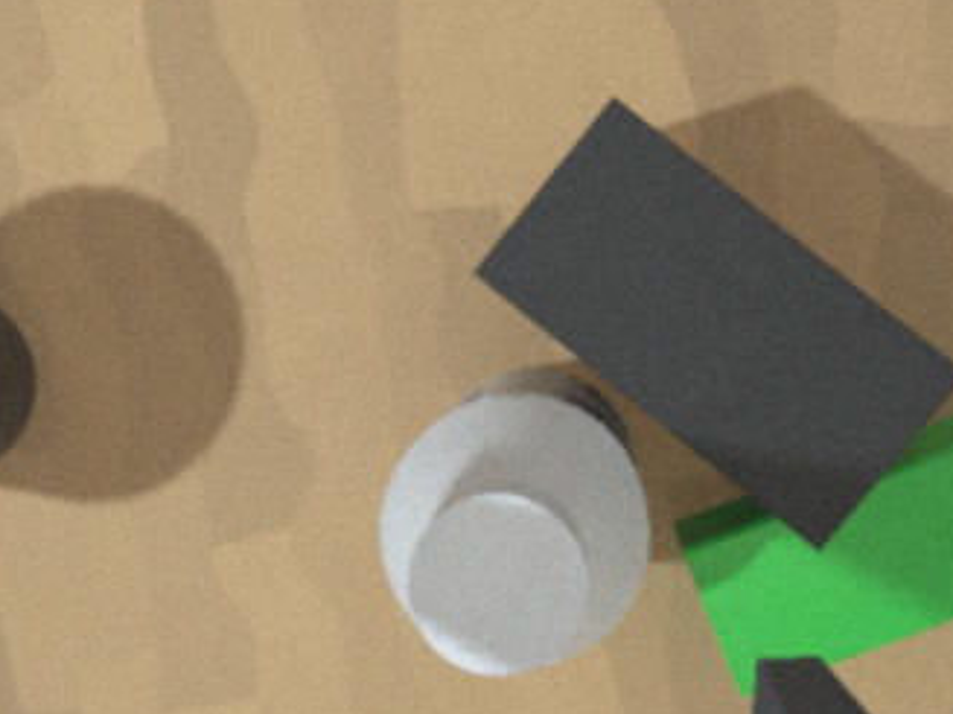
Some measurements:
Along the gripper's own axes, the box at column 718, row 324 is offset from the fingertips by 6.6 cm to the right, 0.7 cm up and 10.7 cm forward.
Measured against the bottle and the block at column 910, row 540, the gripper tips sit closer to the bottle.
